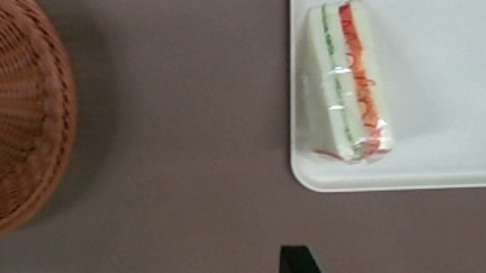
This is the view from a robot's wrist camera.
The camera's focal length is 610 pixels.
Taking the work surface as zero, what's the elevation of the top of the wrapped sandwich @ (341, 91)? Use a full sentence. Measured up from the work surface, the highest point of the wrapped sandwich @ (341, 91) is at 0.099 m.
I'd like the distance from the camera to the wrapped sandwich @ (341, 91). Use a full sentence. In this image, the depth of the wrapped sandwich @ (341, 91) is roughly 0.510 m.
